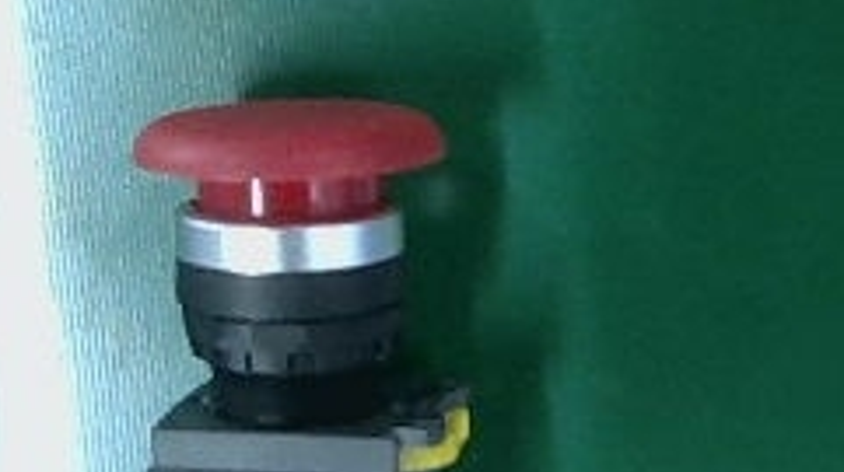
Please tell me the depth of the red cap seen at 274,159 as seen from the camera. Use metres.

Looks like 0.199 metres.

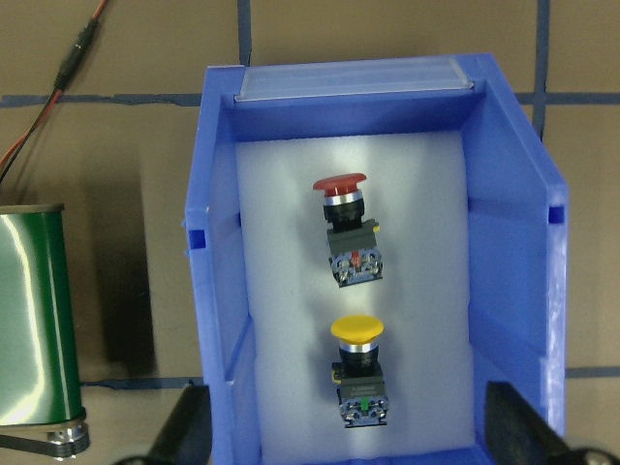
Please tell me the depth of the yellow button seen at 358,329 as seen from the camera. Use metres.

Looks like 0.338 metres.

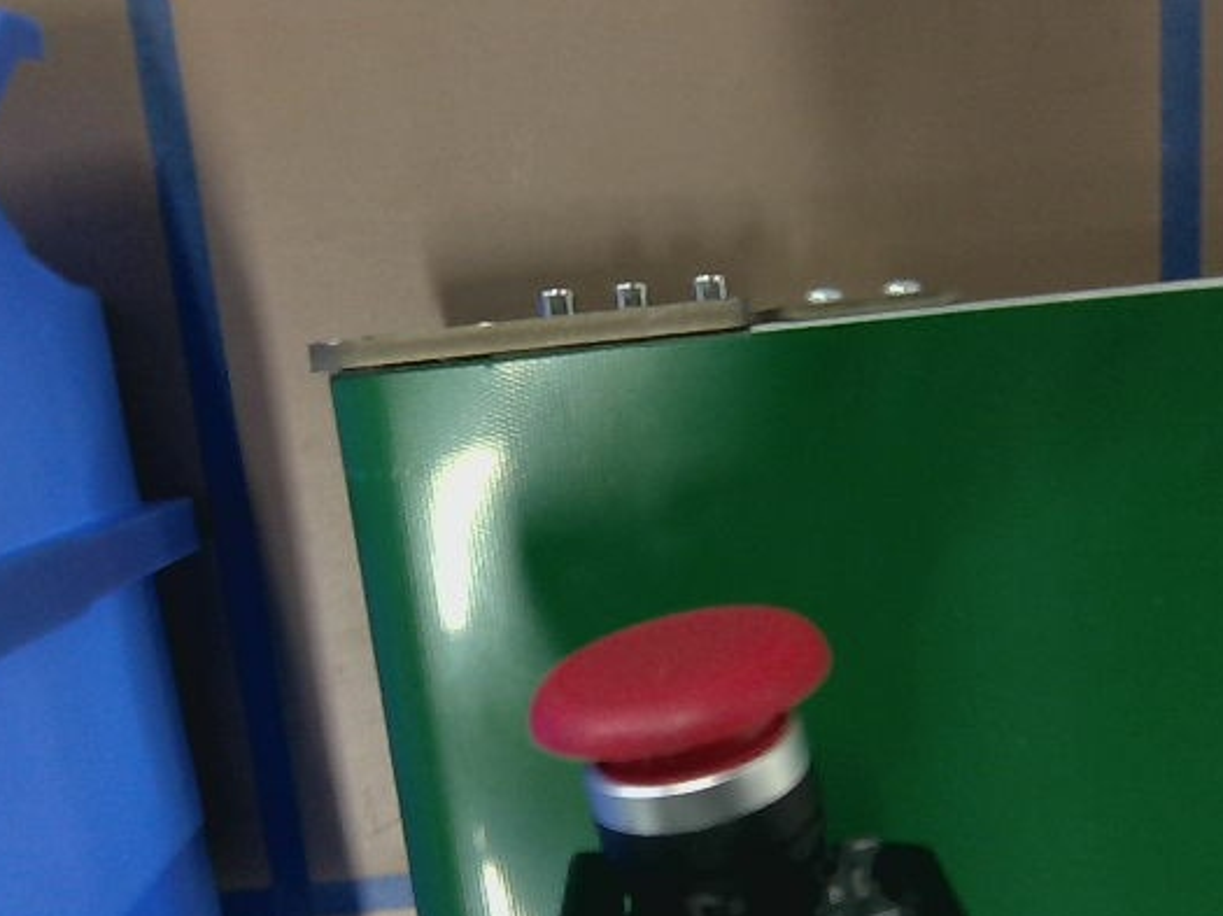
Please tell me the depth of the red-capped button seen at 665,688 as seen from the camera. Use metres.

Looks like 0.144 metres.

